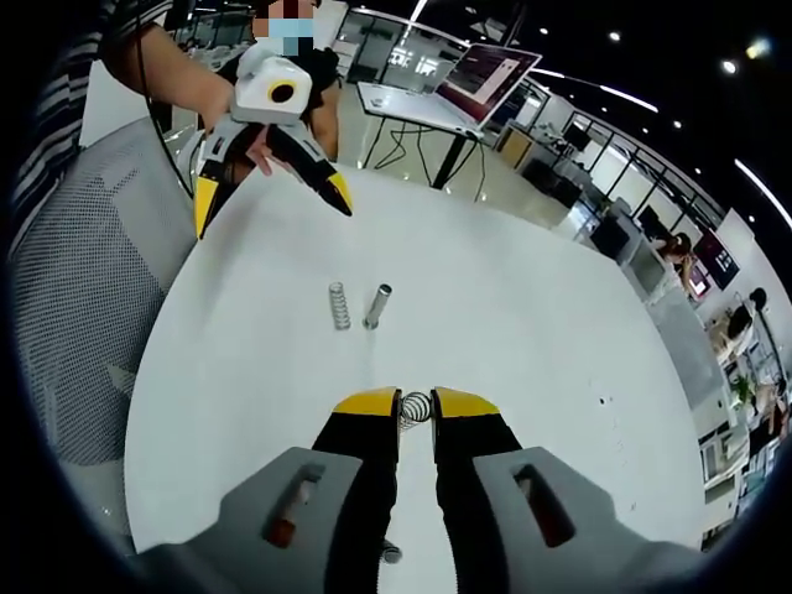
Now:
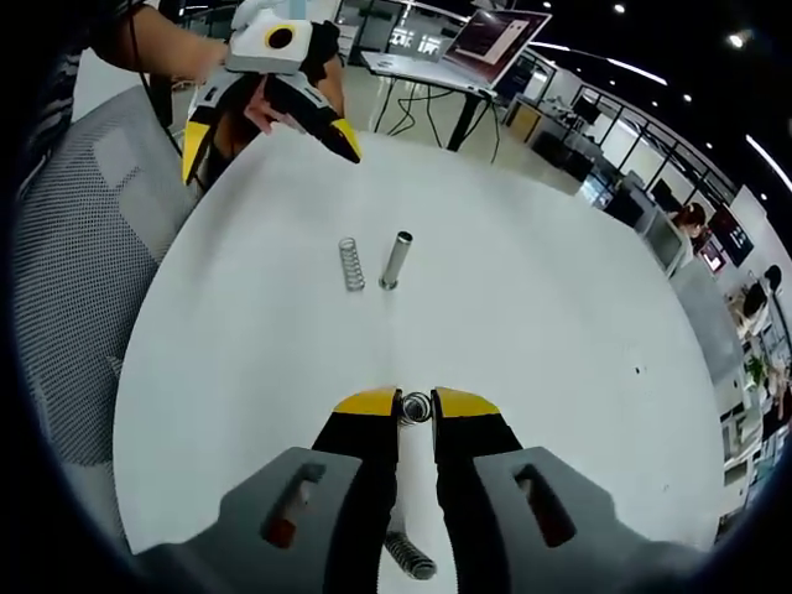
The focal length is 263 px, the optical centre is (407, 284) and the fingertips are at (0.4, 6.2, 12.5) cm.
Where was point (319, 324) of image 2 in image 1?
[311, 357]
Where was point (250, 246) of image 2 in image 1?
[251, 285]
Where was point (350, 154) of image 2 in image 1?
[344, 207]
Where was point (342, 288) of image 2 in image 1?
[331, 326]
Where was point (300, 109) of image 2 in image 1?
[298, 160]
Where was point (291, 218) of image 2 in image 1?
[287, 260]
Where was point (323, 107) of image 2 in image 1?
[320, 160]
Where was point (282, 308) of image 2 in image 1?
[280, 342]
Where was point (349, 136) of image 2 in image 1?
[343, 192]
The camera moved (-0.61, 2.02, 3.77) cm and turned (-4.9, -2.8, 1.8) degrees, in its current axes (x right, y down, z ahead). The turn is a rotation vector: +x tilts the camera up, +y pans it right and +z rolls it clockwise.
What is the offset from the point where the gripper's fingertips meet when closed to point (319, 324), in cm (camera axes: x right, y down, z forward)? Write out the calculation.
Match in image 1: (311, 357)
Lens distortion: too large to triangulate
Depth by eye ≈ 19.0 cm
Right of the camera ≈ -6.6 cm
Down from the camera ≈ 3.1 cm
Offset = (right, down, depth) - fingertips = (-6.6, 3.1, 19.0) - (0.4, 6.2, 12.5) = (-7.0, -3.1, 6.5) cm
Would the fingertips close on that exact spot? no
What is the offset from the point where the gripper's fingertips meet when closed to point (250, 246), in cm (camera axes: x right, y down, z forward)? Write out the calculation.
Match in image 1: (251, 285)
Lens distortion: too large to triangulate
Depth by eye ≈ 21.5 cm
Right of the camera ≈ -14.8 cm
Down from the camera ≈ -3.5 cm
Offset = (right, down, depth) - fingertips = (-14.8, -3.5, 21.5) - (0.4, 6.2, 12.5) = (-15.2, -9.7, 9.0) cm
Would the fingertips close on that exact spot? no
